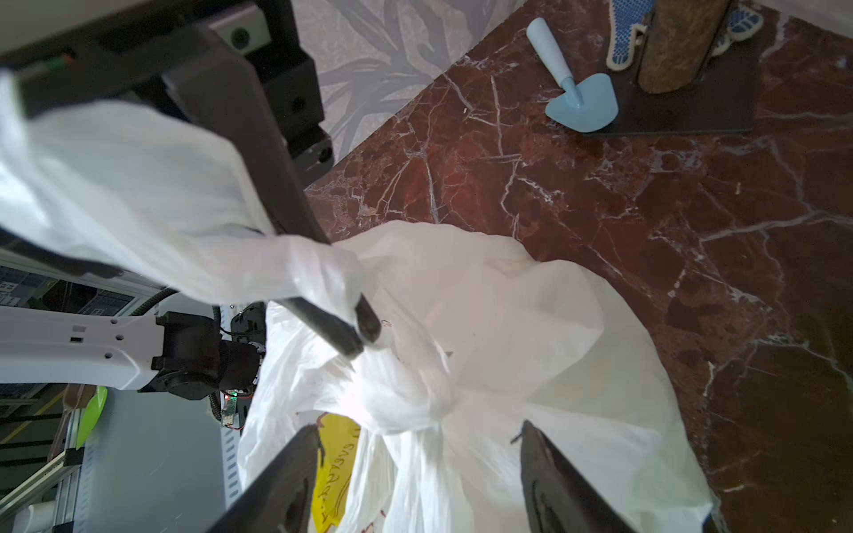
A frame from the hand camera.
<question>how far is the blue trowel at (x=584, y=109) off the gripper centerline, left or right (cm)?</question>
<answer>20.0 cm to the right or so.</answer>
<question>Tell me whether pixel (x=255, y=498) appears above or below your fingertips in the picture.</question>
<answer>In the picture, pixel (x=255, y=498) is below the fingertips.</answer>
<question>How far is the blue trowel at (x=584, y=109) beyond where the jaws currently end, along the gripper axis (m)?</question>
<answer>Approximately 0.343 m.</answer>
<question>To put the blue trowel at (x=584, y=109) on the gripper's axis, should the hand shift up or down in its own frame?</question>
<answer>Shift up.</answer>
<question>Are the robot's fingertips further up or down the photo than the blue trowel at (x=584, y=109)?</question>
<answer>In the photo, the robot's fingertips appear further down.</answer>
